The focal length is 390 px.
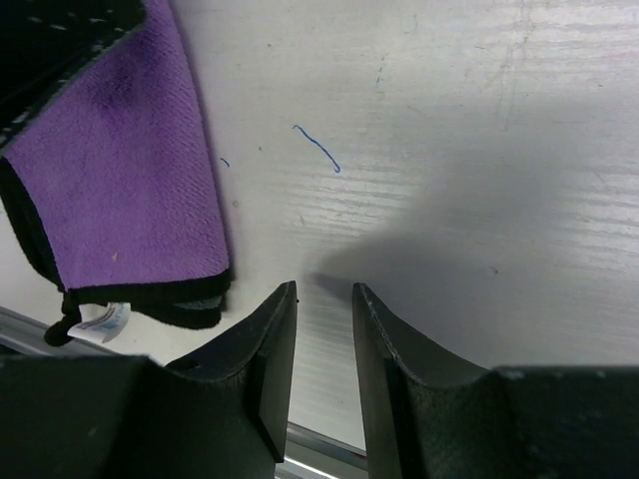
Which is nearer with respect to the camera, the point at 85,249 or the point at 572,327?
the point at 572,327

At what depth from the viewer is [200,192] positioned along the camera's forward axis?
15.9cm

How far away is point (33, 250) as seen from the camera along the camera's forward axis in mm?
219

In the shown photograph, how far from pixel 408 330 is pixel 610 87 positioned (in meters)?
0.079

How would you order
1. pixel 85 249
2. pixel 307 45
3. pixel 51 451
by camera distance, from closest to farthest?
pixel 51 451, pixel 307 45, pixel 85 249

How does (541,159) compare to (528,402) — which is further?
(541,159)

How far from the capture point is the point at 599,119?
101 millimetres

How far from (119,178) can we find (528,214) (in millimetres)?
167

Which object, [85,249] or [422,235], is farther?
[85,249]

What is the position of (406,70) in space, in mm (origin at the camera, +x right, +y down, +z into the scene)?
(24, -53, 119)

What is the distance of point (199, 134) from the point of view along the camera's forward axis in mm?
154

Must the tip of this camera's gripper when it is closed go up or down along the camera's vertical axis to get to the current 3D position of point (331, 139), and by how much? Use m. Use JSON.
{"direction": "up", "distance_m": 0.055}

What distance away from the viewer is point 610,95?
0.098 metres

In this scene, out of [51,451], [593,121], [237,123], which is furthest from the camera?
[237,123]

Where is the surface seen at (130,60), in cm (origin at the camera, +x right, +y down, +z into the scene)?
(-7.6, -7.1, 14.9)

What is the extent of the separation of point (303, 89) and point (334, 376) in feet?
0.388

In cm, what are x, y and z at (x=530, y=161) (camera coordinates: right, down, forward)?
(5.8, -2.4, 11.1)

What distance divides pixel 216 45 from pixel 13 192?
0.486ft

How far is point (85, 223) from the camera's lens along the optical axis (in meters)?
0.195

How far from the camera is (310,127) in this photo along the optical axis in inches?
5.51

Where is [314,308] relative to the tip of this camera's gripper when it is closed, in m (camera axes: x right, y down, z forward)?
(-0.004, 0.009, 0.017)

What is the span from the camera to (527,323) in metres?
0.126

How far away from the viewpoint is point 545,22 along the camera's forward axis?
0.099 m

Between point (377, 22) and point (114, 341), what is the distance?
0.243 meters

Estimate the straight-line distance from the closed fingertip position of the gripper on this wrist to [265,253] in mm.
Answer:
35

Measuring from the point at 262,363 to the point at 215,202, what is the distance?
0.100 m

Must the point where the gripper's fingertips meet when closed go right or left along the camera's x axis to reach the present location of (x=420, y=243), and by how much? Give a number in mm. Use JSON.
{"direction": "right", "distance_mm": 33}
